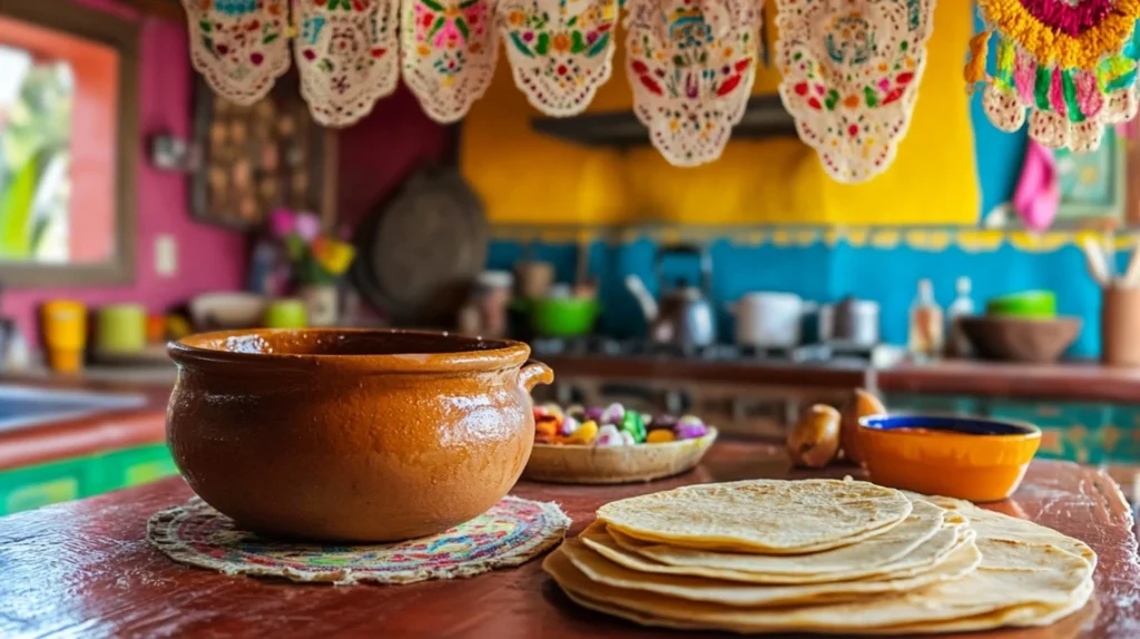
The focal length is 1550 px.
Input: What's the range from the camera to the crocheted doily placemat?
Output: 1.09 m
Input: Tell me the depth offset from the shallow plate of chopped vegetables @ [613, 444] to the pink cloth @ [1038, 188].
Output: 1.63 m
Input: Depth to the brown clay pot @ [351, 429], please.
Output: 1.08 m
